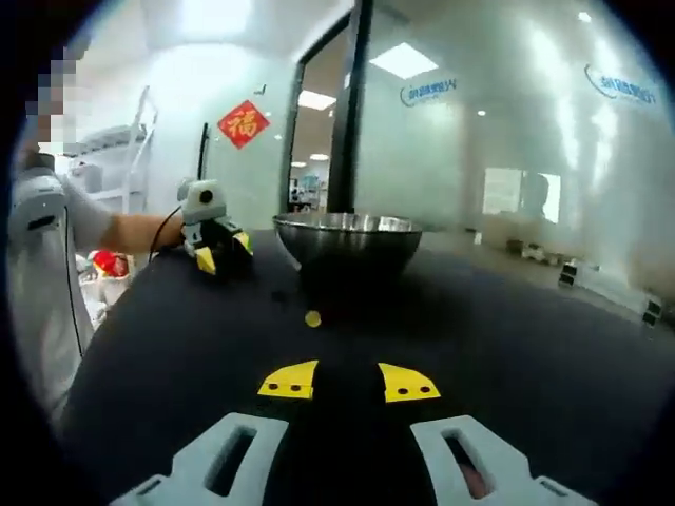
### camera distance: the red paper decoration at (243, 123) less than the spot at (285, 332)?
No

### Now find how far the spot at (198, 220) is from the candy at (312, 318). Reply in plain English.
The candy at (312, 318) and the spot at (198, 220) are 269 mm apart.

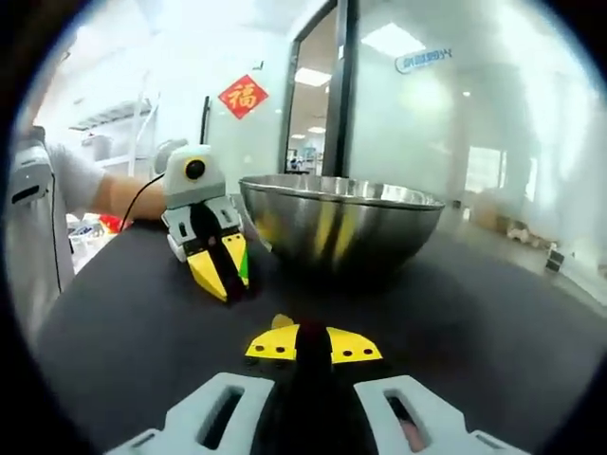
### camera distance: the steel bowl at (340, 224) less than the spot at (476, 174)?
Yes

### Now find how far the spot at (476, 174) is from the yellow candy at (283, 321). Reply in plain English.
The yellow candy at (283, 321) and the spot at (476, 174) are 521 mm apart.

